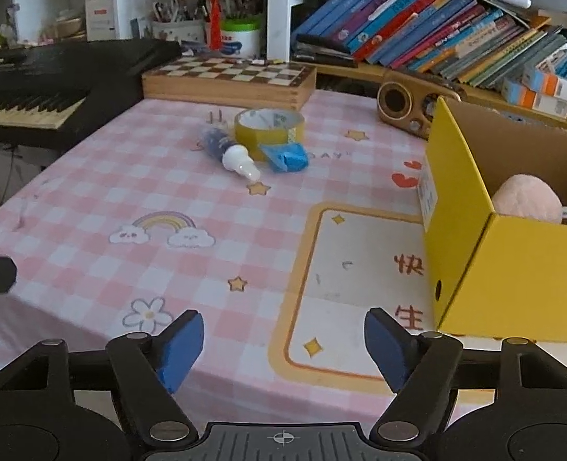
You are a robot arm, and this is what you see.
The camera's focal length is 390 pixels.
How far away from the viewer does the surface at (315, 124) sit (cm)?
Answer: About 56.9 cm.
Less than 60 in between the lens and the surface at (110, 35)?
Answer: Yes.
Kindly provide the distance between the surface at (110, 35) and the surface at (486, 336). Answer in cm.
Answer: About 98.6 cm.
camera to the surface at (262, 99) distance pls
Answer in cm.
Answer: About 58.8 cm.
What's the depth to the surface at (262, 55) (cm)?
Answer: About 79.8 cm.
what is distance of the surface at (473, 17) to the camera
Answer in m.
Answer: About 0.604 m.
